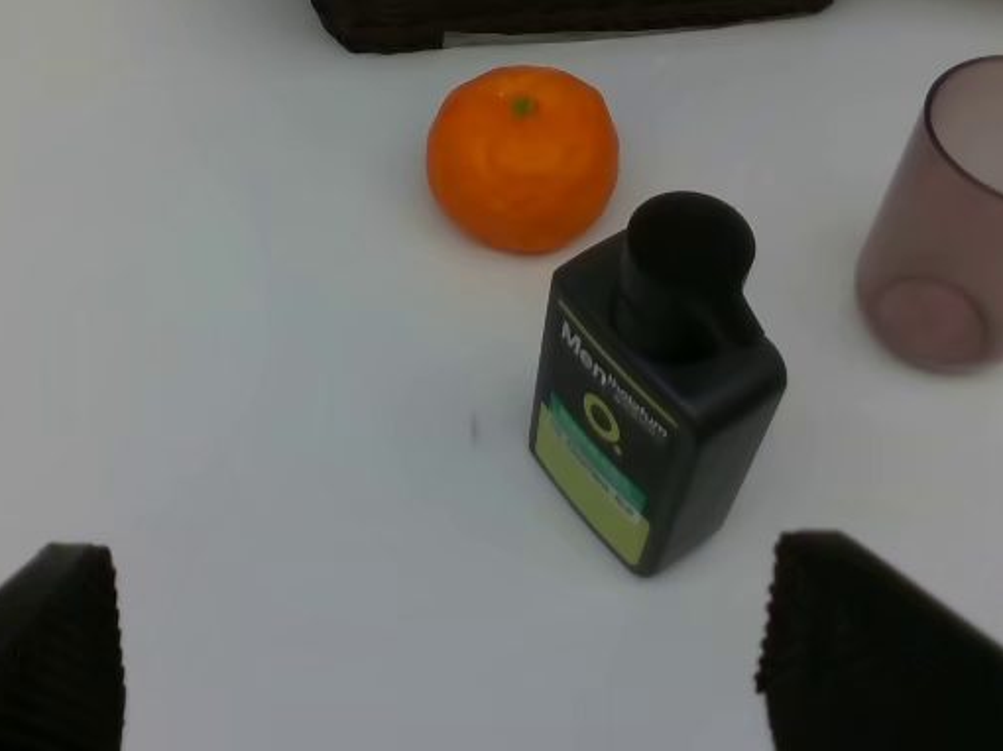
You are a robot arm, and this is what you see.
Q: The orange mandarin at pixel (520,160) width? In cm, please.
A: Somewhere near 7.2 centimetres.
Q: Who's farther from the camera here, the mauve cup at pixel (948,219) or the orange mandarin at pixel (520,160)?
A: The orange mandarin is further.
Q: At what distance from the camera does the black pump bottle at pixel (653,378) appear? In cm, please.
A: 31.7 centimetres or so.
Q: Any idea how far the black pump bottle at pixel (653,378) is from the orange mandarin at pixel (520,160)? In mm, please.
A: Around 141 millimetres.
